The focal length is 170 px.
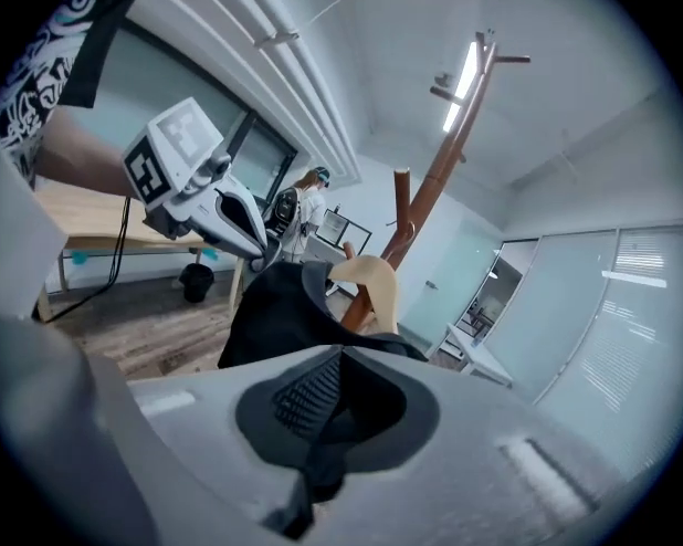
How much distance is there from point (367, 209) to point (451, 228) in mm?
1476

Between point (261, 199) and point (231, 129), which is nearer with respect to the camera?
point (231, 129)

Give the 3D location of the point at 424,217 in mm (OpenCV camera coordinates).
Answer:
(123, -82, 225)

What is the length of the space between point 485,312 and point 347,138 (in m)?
3.598

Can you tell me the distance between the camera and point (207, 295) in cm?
136.1

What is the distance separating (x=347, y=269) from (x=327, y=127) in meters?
1.930

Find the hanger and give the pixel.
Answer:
[370,280]

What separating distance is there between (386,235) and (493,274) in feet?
6.819

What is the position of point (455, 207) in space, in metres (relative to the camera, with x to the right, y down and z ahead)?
(1.956, -1.107, 2.415)

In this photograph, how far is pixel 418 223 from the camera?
0.738 feet

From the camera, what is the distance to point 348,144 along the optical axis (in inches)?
69.26

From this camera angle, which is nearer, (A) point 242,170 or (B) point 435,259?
(A) point 242,170

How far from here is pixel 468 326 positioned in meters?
2.627

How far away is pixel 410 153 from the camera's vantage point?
2482mm

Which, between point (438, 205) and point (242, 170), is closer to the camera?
point (242, 170)

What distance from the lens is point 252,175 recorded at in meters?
1.793

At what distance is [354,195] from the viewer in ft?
9.249

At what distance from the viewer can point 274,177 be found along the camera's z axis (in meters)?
2.149
